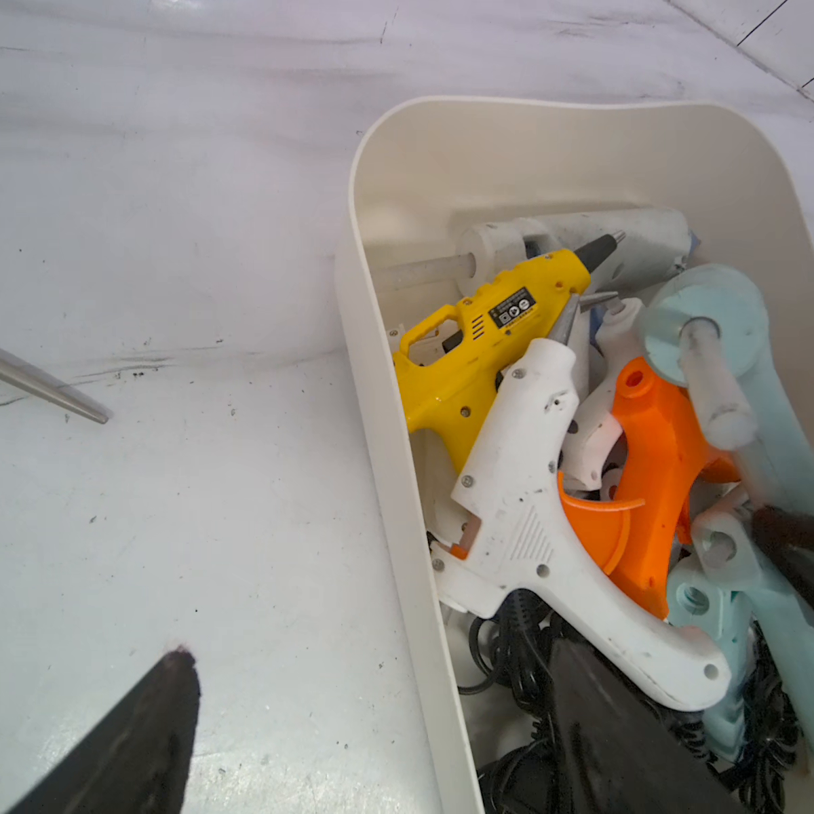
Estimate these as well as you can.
1. In the eye-in-hand camera, how far vertically is the yellow glue gun seen at x=487, y=332 from the gripper's approach line, in cm?
Up by 2.7 cm.
2. Lateral offset direction of the orange glue gun seen at x=656, y=452 relative to the TCP: left or right?
Right.
3. Using the camera on my hand, how far up or down is the teal hot melt glue gun seen at x=740, y=308 from where I point, in cm?
Up by 4.3 cm.
4. left or right of the jaws: the white glue gun seen at x=521, y=507
Right.
